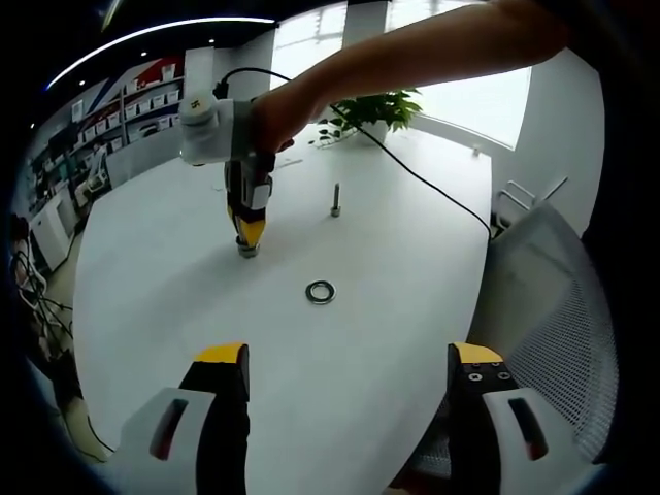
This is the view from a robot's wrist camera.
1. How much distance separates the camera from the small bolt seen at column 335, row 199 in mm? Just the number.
371
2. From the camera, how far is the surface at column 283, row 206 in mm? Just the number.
404
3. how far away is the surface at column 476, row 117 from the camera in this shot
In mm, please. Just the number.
1645
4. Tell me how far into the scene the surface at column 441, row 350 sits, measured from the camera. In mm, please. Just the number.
206
